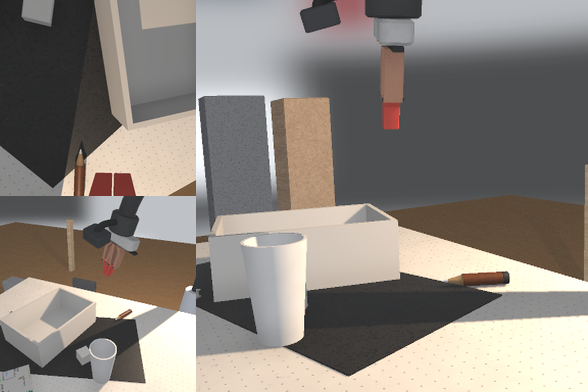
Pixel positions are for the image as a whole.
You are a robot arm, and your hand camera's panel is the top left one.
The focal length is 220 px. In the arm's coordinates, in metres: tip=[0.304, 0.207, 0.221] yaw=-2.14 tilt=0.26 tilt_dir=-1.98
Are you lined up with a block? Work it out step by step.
Block: pixel (38, 8)
Where the gripper would land: (79, 108)
Error right in the picture ~ -0.048 m
Error up in the picture ~ 0.129 m
Picture right, in the arm's axes = (cos(yaw), sin(yaw)) = (cos(-2.14), sin(-2.14)) = (-0.539, -0.842)
Picture up, in the arm's axes = (-sin(yaw), cos(yaw)) = (0.842, -0.539)
Move = error right * picture right + error up * picture up = -0.048 * (-0.539, -0.842) + 0.129 * (0.842, -0.539) = (0.134, -0.029) m
Goal = tip + move = (0.304, 0.207) + (0.134, -0.029) = (0.438, 0.178) m
Length of the move = sqrt(0.134**2 + (-0.029)**2) = 0.137 m
Lined up (within 0.02 m)? 0.137 >= 0.02, so no
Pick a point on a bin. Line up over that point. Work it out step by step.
Bin: pixel (173, 54)
Where the gripper would land: (79, 108)
Error right in the picture ~ 0.145 m
Error up in the picture ~ 0.083 m
Picture right, in the arm's axes = (cos(yaw), sin(yaw)) = (cos(-2.14), sin(-2.14)) = (-0.539, -0.842)
Picture up, in the arm's axes = (-sin(yaw), cos(yaw)) = (0.842, -0.539)
Move = error right * picture right + error up * picture up = 0.145 * (-0.539, -0.842) + 0.083 * (0.842, -0.539) = (-0.008, -0.167) m
Goal = tip + move = (0.304, 0.207) + (-0.008, -0.167) = (0.296, 0.040) m
Length of the move = sqrt((-0.008)**2 + (-0.167)**2) = 0.167 m
Lined up to begin with (within 0.02 m)? 0.167 >= 0.02, so no
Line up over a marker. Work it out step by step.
Marker: pixel (79, 179)
Where the gripper would land: (79, 108)
Error right in the picture ~ -0.003 m
Error up in the picture ~ -0.105 m
Picture right, in the arm's axes = (cos(yaw), sin(yaw)) = (cos(-2.14), sin(-2.14)) = (-0.539, -0.842)
Picture up, in the arm's axes = (-sin(yaw), cos(yaw)) = (0.842, -0.539)
Move = error right * picture right + error up * picture up = -0.003 * (-0.539, -0.842) + (-0.105) * (0.842, -0.539) = (-0.087, 0.059) m
Goal = tip + move = (0.304, 0.207) + (-0.087, 0.059) = (0.217, 0.266) m
Length of the move = sqrt((-0.087)**2 + 0.059**2) = 0.105 m
Lined up to begin with (within 0.02 m)? 0.105 >= 0.02, so no
